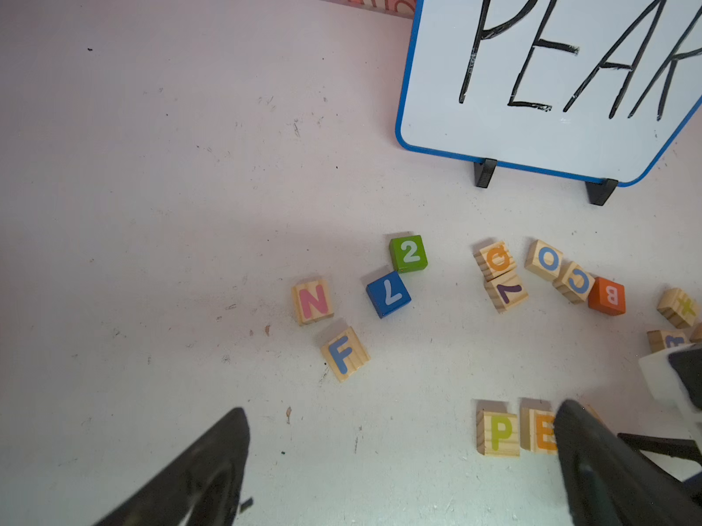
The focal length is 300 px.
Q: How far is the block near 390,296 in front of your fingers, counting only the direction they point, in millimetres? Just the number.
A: 151
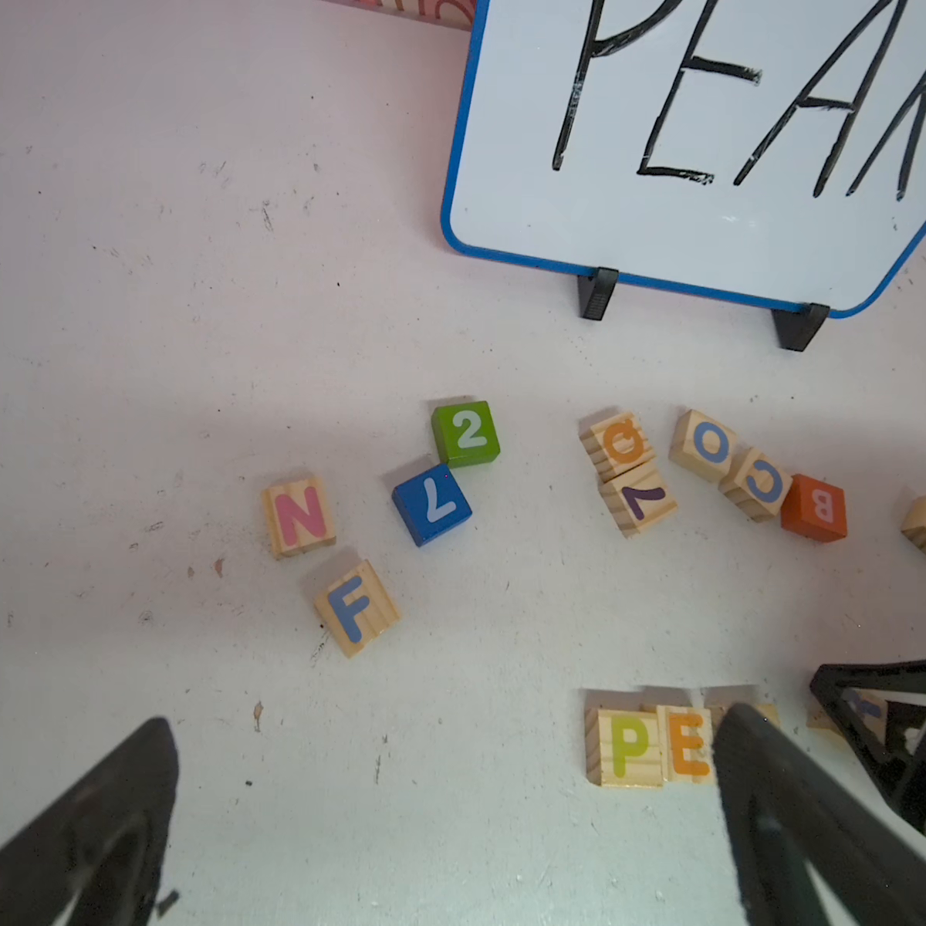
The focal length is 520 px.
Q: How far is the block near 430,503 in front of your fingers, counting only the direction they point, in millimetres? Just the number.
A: 155
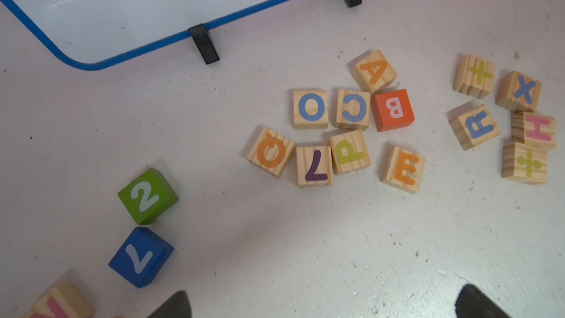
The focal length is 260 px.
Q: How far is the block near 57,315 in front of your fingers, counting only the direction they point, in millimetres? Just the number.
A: 49
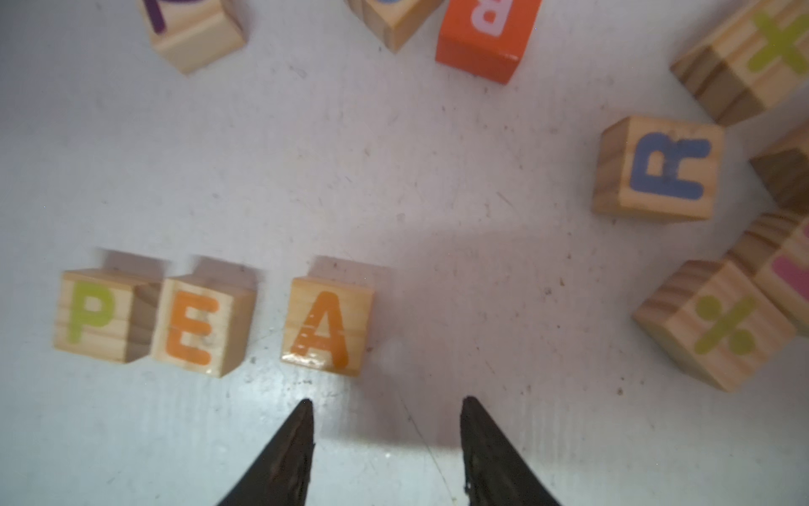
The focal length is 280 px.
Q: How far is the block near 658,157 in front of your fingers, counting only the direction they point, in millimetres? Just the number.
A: 38
